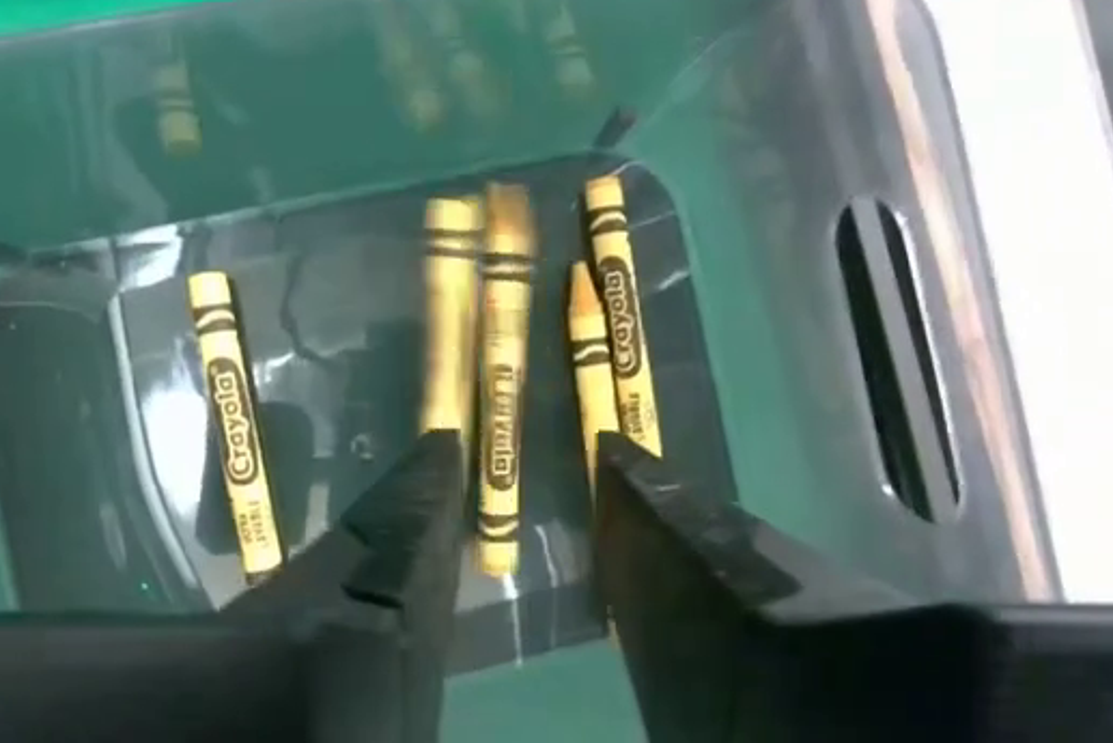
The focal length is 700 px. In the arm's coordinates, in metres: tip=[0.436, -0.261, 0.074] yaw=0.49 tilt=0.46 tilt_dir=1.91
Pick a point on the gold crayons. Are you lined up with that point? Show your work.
Gold crayons: pixel (489, 377)
Spot straight below the gripper: (506, 454)
Offset right in the image ≈ -0.004 m
Offset up in the image ≈ 0.017 m
Image right, in the arm's axes = (cos(yaw), sin(yaw)) = (cos(0.49), sin(0.49)) = (0.882, 0.471)
Image up, in the arm's axes = (-sin(yaw), cos(yaw)) = (-0.471, 0.882)
Move = offset right * image right + offset up * image up = -0.004 * (0.882, 0.471) + 0.017 * (-0.471, 0.882) = (-0.012, 0.013) m
Goal = tip + move = (0.436, -0.261) + (-0.012, 0.013) = (0.424, -0.248) m
Distance to move = sqrt((-0.012)^2 + 0.013^2) = 0.018 m
Lined up (within 0.02 m)? 0.018 < 0.02, so yes
